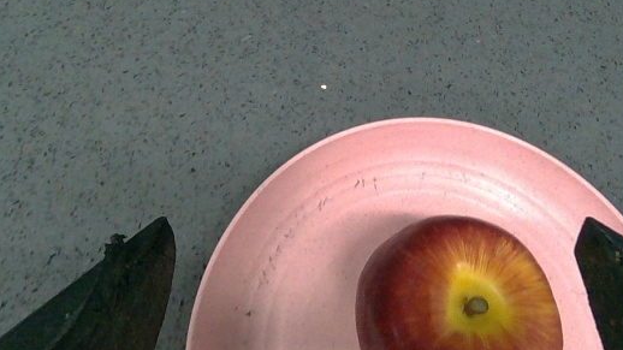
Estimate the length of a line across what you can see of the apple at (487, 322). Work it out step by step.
Actual span ≈ 7.2 cm
Edges: (356, 322), (561, 322)
Span in pixels = 561 - 356 = 205 px
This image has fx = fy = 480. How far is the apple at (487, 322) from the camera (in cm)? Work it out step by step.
Distance = focal length × actual span / span in pixels = 480 × 7.2 / 205 = 16.9 cm
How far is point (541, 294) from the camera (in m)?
0.167
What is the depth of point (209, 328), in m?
0.202
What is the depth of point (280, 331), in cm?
21.8
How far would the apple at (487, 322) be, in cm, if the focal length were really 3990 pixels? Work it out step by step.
Distance = focal length × actual span / span in pixels = 3990 × 7.2 / 205 = 140.1 cm
